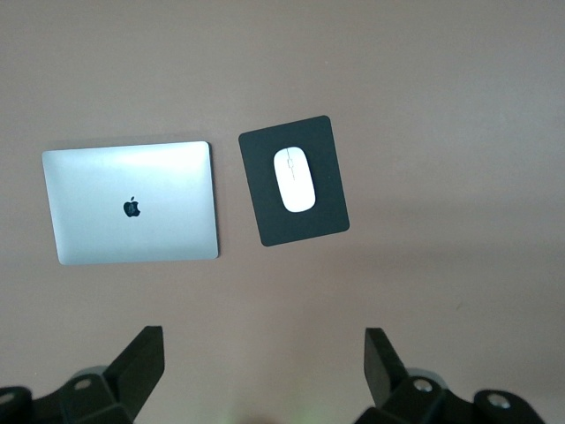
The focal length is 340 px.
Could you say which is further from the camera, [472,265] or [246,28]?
[472,265]

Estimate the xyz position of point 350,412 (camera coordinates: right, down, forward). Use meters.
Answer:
(0.130, 0.393, 0.681)

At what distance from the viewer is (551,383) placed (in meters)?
0.662

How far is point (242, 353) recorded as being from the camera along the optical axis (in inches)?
26.25

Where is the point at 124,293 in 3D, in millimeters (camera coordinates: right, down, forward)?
(-308, 149, 653)

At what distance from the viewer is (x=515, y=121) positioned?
590 millimetres

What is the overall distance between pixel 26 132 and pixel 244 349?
1.857ft

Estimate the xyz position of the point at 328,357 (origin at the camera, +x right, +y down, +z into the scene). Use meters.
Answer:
(0.085, 0.275, 0.664)

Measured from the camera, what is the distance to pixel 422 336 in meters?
0.653

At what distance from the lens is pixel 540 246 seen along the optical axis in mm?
622

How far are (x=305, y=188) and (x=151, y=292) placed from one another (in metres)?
0.354

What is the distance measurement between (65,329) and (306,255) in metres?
0.496

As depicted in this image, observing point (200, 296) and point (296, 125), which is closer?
point (296, 125)

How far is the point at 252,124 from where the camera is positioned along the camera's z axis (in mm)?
601

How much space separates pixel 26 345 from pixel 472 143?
0.930 m

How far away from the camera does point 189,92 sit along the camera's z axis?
0.595 meters

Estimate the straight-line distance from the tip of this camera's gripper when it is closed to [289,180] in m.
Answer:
0.449

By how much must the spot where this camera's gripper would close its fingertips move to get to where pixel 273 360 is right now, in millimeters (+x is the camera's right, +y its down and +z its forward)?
(-13, 221, 503)

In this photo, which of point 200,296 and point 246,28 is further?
point 200,296

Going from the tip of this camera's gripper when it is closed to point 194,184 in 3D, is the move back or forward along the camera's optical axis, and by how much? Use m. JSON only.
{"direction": "forward", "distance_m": 0.445}

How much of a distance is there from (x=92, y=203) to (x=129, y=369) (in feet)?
1.939

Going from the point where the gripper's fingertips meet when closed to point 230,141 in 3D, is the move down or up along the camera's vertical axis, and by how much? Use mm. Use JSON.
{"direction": "up", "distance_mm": 193}

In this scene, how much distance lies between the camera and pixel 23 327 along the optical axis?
2.192 ft

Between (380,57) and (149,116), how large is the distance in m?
0.412

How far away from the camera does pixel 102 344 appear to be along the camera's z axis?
67.0cm
